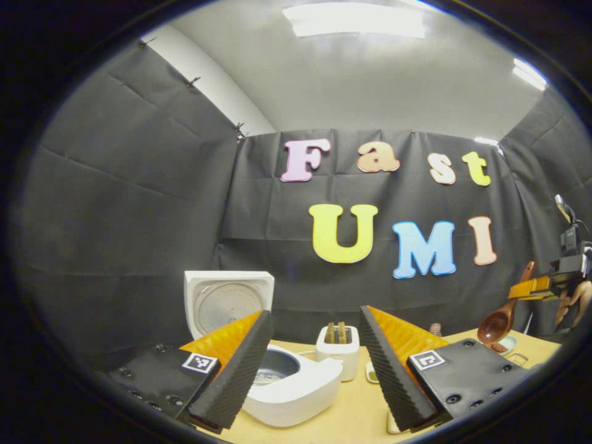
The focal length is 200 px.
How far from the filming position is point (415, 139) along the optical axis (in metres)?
1.006

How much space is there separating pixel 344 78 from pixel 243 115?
4.468ft

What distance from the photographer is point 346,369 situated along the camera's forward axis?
43.7 cm

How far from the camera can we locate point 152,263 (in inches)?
26.60

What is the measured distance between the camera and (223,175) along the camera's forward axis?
1192mm

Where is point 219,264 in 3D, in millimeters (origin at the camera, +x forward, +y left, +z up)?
(1081, 457, -280)

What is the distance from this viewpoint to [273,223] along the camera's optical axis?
1.063 metres

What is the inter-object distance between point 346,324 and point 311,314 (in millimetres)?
181

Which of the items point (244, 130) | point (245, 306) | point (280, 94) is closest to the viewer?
point (245, 306)

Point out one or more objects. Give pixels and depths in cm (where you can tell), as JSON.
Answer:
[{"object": "white chopstick holder", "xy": [337, 353], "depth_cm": 46.2}, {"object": "wooden spoon", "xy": [499, 324]}, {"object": "white rice cooker", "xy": [293, 387]}]

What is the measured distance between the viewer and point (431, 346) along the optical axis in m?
0.066

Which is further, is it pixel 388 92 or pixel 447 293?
pixel 388 92

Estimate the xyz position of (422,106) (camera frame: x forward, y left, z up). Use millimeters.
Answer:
(1692, -1545, 1687)

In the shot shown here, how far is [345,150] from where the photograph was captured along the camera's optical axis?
1102 mm

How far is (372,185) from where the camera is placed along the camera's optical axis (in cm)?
99.1

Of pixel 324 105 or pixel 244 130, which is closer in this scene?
pixel 244 130

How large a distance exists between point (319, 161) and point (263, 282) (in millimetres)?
875

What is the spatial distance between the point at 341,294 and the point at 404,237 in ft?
1.468
